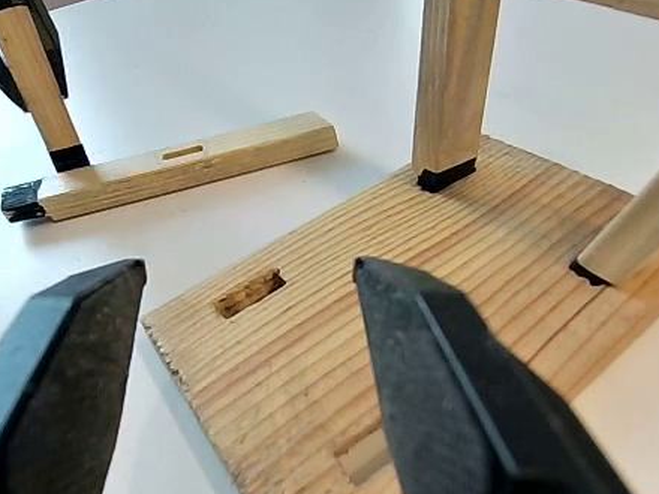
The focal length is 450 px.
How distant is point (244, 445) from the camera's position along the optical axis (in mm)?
157

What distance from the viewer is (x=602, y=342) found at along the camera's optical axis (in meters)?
0.184

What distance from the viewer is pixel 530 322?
0.190 m

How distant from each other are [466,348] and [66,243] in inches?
11.12

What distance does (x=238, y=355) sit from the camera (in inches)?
7.18

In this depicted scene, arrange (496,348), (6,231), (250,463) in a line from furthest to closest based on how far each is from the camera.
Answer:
(6,231)
(250,463)
(496,348)

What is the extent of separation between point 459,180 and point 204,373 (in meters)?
0.168

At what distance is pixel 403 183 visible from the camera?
0.258 metres

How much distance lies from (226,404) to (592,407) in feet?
0.466

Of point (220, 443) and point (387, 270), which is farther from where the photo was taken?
point (220, 443)

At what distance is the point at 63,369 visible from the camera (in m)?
0.061

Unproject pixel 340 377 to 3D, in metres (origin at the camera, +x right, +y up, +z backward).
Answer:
(0.004, -0.049, -0.174)

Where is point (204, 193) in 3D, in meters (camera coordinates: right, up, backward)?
(-0.087, 0.037, -0.306)

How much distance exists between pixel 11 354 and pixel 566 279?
20.4 centimetres

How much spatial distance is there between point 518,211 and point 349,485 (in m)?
0.154

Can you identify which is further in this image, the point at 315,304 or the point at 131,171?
the point at 131,171

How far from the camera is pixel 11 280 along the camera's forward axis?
0.253 metres

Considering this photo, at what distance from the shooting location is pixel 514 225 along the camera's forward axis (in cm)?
22.9

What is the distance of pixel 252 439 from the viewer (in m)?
0.158

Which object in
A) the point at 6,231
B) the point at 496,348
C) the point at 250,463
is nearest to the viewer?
the point at 496,348

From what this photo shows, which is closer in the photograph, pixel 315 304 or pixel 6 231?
pixel 315 304

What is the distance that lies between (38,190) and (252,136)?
15.0 centimetres

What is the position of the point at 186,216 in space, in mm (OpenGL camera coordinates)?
(-95, 20, -291)
